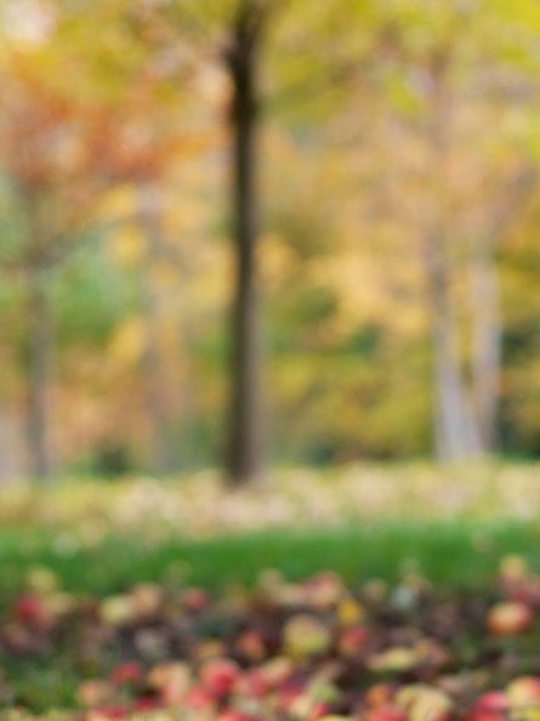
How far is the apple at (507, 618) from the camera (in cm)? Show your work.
Endpoints: (487, 618), (532, 618)
Physical size ≈ 6.0 cm
Size in pixels = 532 − 487 = 45 px
Focal length ≈ 3830 px
Depth = focal length × physical size ÷ size in pixels = 3830 × 6.0 ÷ 45 = 510.7 cm
